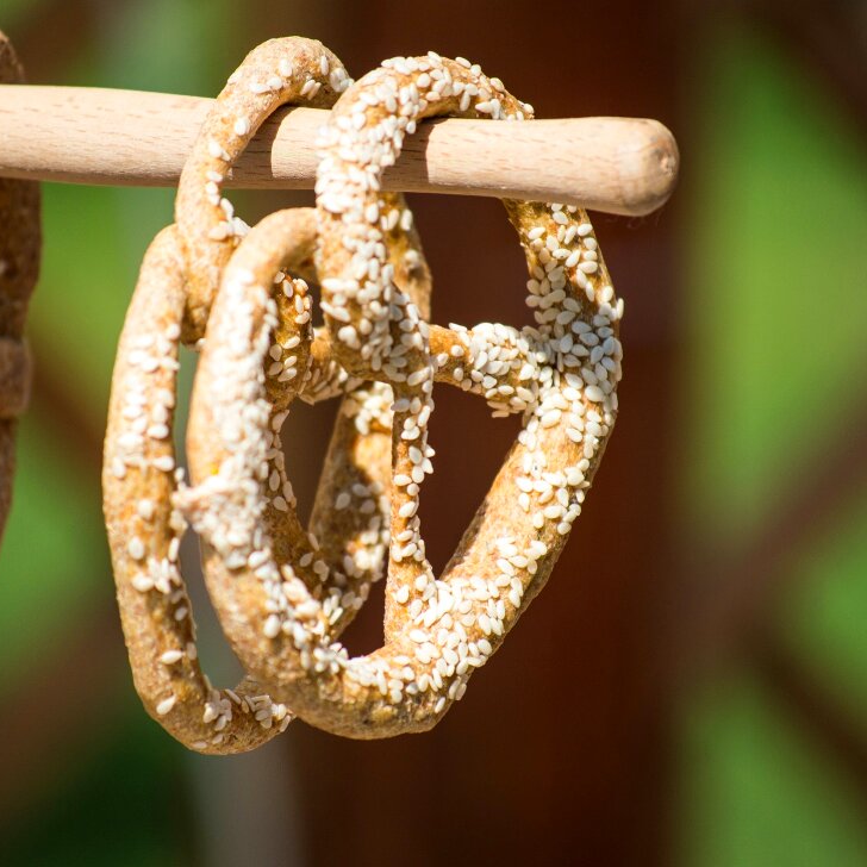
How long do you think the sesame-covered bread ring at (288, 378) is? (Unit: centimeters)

It's 10.0 centimeters long.

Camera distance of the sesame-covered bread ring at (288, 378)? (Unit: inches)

Maybe 10.4 inches.

